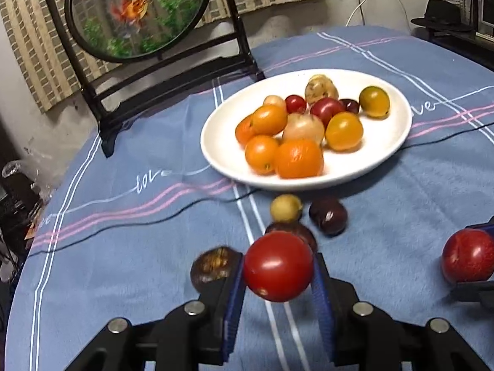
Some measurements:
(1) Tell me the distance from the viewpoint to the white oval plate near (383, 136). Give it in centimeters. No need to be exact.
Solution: Its depth is about 27 centimeters.
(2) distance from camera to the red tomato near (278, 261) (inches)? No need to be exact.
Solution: Close to 4 inches.
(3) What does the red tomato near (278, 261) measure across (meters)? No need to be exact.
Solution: roughly 0.03 meters
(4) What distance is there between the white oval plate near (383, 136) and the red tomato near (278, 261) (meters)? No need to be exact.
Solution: It comes to 0.23 meters.
